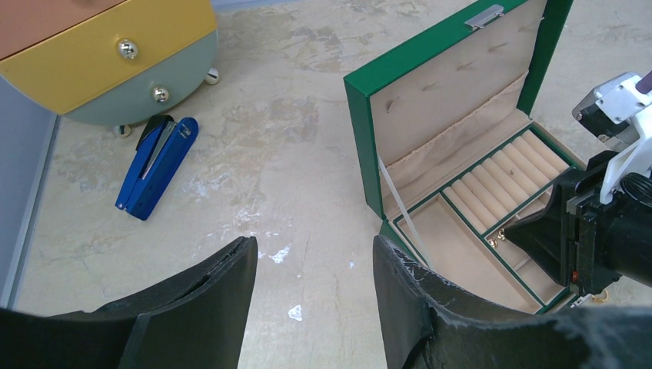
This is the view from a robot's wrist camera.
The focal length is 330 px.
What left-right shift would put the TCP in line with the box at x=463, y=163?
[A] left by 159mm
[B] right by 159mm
B
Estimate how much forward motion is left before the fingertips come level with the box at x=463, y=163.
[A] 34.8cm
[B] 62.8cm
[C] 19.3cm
C
